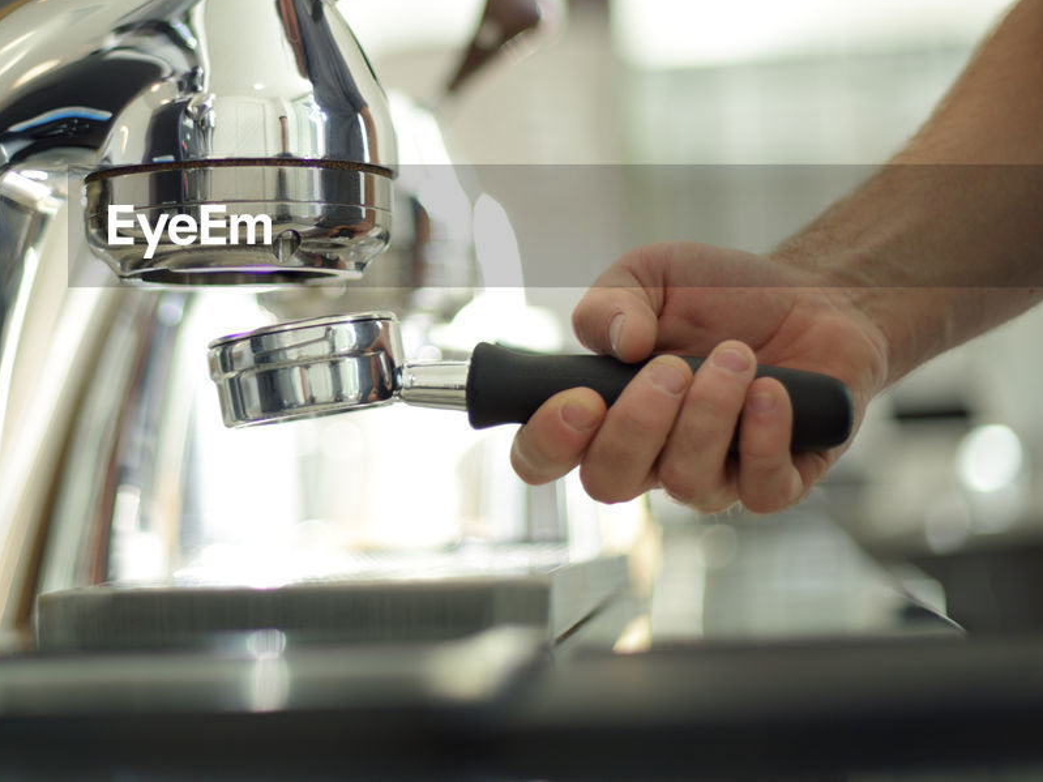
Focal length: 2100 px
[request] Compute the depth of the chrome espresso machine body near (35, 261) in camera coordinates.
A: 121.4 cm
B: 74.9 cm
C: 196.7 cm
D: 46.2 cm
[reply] B
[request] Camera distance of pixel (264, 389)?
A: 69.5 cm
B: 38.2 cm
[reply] A
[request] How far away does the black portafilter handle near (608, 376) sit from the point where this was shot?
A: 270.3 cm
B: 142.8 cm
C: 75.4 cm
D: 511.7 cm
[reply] C
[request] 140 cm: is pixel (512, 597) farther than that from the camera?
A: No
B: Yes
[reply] A
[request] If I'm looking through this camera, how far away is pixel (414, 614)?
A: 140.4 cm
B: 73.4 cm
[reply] B
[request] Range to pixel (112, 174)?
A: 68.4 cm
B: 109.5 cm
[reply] A
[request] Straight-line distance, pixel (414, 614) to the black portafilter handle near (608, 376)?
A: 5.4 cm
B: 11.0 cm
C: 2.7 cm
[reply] B
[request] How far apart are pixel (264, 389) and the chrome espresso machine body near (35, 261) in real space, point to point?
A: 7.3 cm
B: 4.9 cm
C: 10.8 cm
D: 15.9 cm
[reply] C
